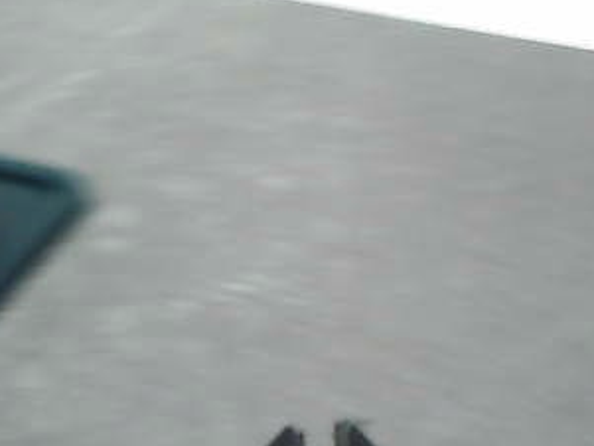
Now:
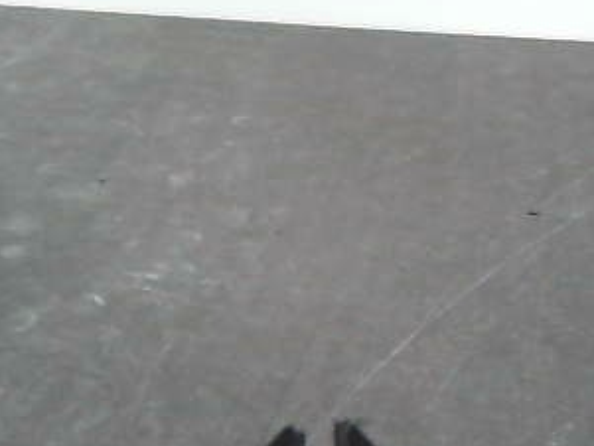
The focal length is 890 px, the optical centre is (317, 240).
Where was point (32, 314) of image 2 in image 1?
[124, 316]
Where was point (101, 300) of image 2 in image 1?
[191, 309]
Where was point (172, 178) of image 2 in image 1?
[271, 181]
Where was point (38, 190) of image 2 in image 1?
[139, 179]
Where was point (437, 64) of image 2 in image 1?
[548, 79]
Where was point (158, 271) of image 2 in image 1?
[249, 283]
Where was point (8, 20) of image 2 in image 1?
out of view
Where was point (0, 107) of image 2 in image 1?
[110, 83]
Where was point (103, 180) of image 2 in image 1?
[202, 175]
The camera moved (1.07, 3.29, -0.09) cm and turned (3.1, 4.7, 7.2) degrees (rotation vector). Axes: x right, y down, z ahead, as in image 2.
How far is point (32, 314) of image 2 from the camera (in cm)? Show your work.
Match in image 1: (124, 316)
Lens distortion: small
Without the rotation = (124, 316) rotated by (-3.1, -4.7, -7.2) degrees = (59, 396)
Disparity in y = 396 - 314 = 82 px
Pixels from centre = 396 - 240 = 156 px
Depth = (focal length × move down - pixels from centre × move ahead) / disparity = (890 × 3.29 - 156 × (-0.09)) / 82 = (2928.1 - (-14.04)) / 82 = 2942.14 / 82 = 35.9 cm
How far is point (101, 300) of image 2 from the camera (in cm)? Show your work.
Match in image 1: (191, 309)
Lens distortion: small
Without the rotation = (191, 309) rotated by (-3.1, -4.7, -7.2) degrees = (128, 379)
Disparity in y = 379 - 300 = 79 px
Pixels from centre = 379 - 240 = 139 px
Depth = (focal length × move down - pixels from centre × move ahead) / disparity = (890 × 3.29 - 139 × (-0.09)) / 79 = (2928.1 - (-12.51)) / 79 = 2940.61 / 79 = 37.2 cm
